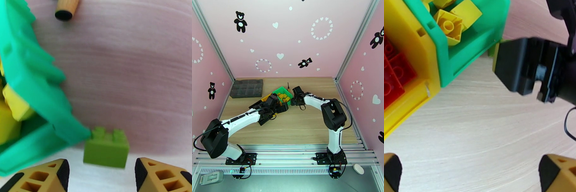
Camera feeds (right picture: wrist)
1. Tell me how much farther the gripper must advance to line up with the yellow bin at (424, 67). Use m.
0.076
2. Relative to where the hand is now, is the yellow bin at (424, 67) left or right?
left
